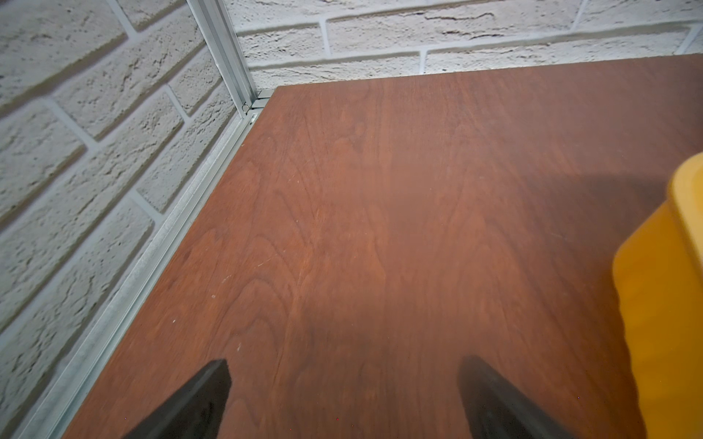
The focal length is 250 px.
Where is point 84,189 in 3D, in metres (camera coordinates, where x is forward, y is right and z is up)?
(0.207, -0.220, 0.029)

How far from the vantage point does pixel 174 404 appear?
69mm

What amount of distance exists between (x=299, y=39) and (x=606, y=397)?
0.467 metres

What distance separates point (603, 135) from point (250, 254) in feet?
1.115

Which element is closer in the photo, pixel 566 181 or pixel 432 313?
pixel 432 313

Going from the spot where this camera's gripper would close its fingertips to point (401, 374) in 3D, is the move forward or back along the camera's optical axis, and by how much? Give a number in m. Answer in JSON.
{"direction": "forward", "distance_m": 0.049}

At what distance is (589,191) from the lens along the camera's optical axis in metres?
0.195

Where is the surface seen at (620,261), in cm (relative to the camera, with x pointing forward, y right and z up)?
(14.8, 16.6, -2.0)

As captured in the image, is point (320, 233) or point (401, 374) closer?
point (401, 374)

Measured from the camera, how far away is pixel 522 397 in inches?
2.73

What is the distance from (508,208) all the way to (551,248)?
0.131ft

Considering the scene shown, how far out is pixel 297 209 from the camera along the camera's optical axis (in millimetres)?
242

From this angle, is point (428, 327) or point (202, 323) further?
point (202, 323)

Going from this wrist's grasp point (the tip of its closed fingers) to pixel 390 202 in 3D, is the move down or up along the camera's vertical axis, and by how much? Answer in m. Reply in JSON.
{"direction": "up", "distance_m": 0.070}

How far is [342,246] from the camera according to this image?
0.207 m

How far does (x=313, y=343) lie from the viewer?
165mm

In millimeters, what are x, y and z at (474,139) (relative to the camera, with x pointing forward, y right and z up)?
(256, 134, 84)

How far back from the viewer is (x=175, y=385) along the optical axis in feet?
0.553

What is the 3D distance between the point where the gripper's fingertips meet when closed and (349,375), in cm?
6.5

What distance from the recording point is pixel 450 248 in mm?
187

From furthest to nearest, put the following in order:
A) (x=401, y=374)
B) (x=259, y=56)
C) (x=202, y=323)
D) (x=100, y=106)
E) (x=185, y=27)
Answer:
(x=259, y=56), (x=185, y=27), (x=100, y=106), (x=202, y=323), (x=401, y=374)

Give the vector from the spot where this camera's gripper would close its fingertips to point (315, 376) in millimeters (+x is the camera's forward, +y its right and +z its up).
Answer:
(58, -19, -37)

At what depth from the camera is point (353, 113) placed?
0.326 m

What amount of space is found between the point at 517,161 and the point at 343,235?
17.4 cm

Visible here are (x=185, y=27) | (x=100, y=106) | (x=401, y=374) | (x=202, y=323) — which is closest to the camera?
(x=401, y=374)

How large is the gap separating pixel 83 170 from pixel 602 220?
0.411 m

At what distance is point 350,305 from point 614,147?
0.873 feet
